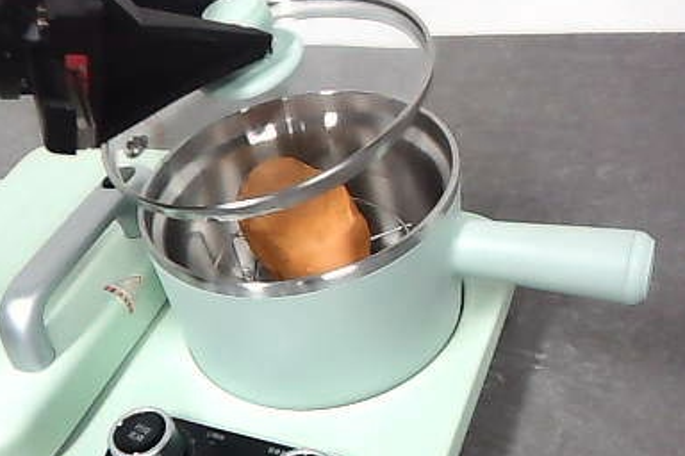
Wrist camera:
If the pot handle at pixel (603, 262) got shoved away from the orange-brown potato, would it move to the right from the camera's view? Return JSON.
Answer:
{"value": "yes"}
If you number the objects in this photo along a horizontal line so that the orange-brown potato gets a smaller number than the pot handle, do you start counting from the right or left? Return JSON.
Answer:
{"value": "left"}
